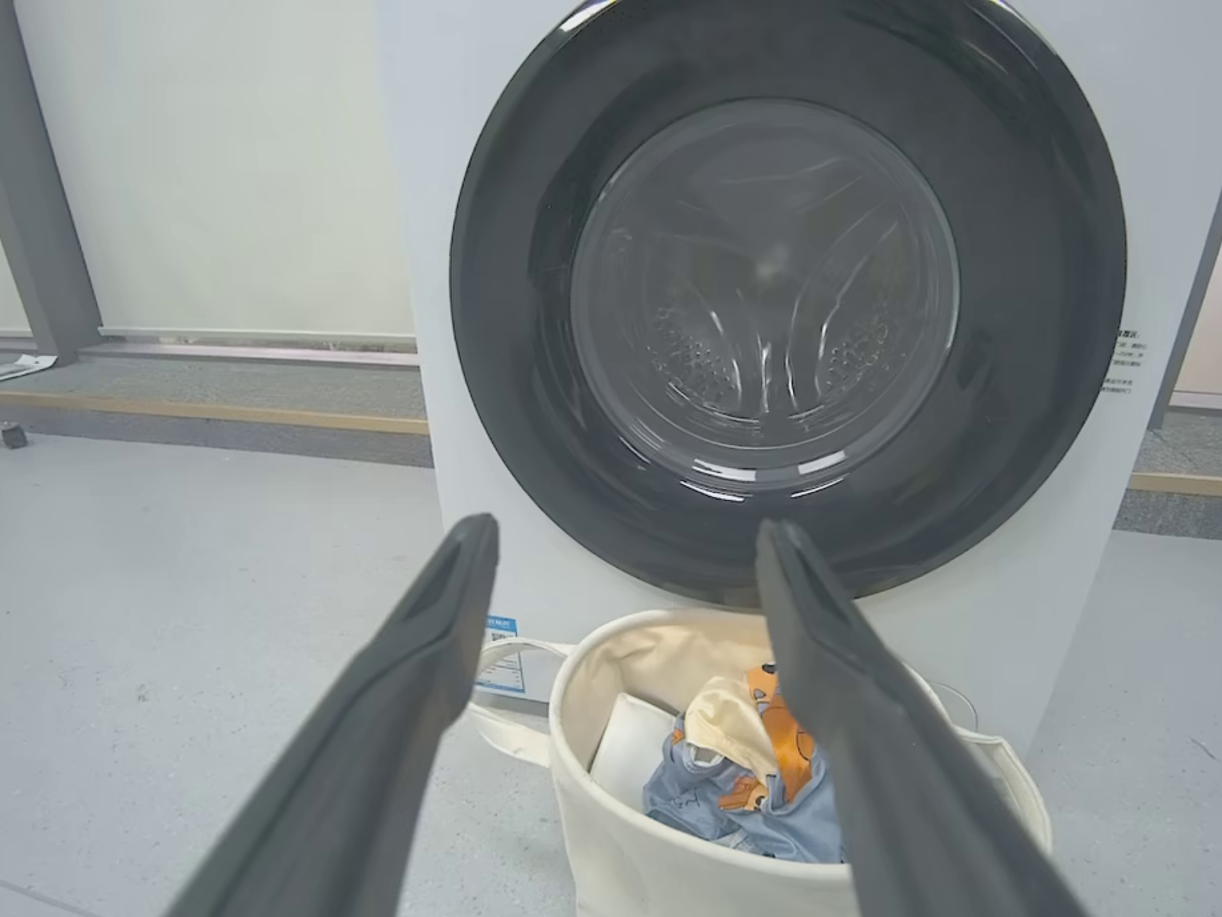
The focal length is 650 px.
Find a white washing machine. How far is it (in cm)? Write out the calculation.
Position in the image: (808, 224)
Edge pixels: (423, 373), (1161, 373)
Apparent span = 1161 − 423 = 738 px
Physical span ≈ 61.3 cm
Depth = focal length × physical span ÷ apparent span = 650 × 61.3 ÷ 738 = 54.0 cm
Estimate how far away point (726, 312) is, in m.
0.553
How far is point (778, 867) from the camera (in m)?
0.389
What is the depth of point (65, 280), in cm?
176.4
